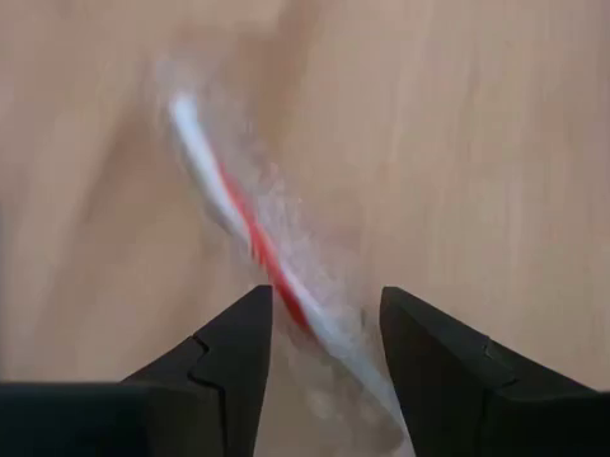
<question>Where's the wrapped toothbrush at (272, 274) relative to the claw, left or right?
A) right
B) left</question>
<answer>B</answer>
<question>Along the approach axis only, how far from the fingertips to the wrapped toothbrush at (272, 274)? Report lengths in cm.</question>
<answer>1.3 cm</answer>
